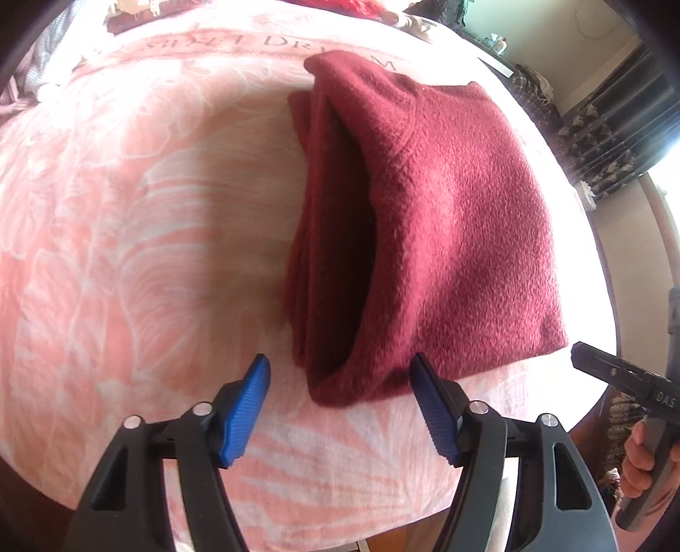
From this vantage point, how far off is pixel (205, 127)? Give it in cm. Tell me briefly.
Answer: The range from the camera to pixel (205, 127) is 16.8 cm.
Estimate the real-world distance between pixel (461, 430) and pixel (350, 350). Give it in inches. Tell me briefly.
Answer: The vector from pixel (461, 430) to pixel (350, 350) has a length of 2.3 in.
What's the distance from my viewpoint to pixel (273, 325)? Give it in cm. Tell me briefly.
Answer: Measured from the camera, pixel (273, 325) is 14.7 cm away.
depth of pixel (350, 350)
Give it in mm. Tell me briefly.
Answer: Along the camera's viewing axis, pixel (350, 350) is 110 mm out.
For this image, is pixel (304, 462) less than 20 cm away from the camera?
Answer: yes
